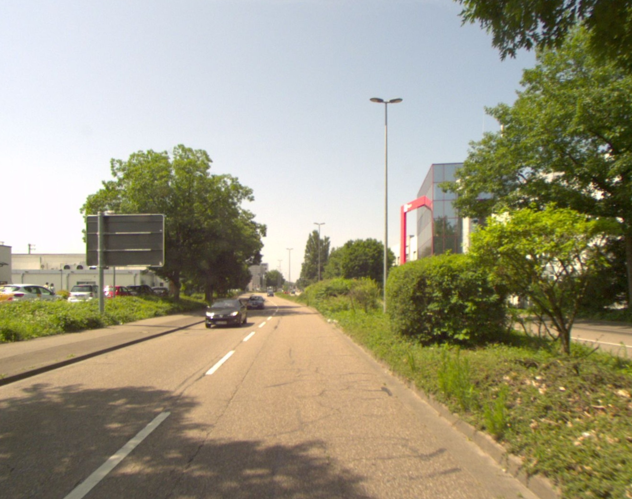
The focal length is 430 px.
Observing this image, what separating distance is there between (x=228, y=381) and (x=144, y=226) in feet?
42.6

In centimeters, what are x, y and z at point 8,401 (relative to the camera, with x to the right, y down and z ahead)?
(-509, 250, 663)

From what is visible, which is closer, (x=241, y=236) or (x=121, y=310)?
(x=121, y=310)

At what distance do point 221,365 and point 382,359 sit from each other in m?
3.77

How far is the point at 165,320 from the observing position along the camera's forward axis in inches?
913

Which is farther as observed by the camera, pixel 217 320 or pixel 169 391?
pixel 217 320

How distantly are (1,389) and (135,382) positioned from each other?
7.38 feet

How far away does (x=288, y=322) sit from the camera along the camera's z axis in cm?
2343

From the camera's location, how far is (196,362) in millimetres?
10426

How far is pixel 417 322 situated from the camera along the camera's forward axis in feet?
30.7

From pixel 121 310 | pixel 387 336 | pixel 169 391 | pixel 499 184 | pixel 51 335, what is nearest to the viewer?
pixel 169 391

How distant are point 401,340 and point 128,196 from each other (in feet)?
76.9

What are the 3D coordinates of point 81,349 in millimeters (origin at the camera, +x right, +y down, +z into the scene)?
(-6817, 2891, 11925)

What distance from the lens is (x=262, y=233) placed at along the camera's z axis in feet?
154

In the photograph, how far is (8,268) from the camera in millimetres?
37762

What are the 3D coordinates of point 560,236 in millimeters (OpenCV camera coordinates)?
(3190, -140, 5942)

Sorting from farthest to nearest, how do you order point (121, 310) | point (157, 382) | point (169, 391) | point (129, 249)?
1. point (121, 310)
2. point (129, 249)
3. point (157, 382)
4. point (169, 391)

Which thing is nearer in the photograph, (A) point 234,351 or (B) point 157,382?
(B) point 157,382

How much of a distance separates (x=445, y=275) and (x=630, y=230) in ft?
49.0

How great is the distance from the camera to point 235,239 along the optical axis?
32.8 meters

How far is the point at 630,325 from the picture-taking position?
21.1 metres

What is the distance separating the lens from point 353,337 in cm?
1323

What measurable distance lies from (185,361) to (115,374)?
1968mm
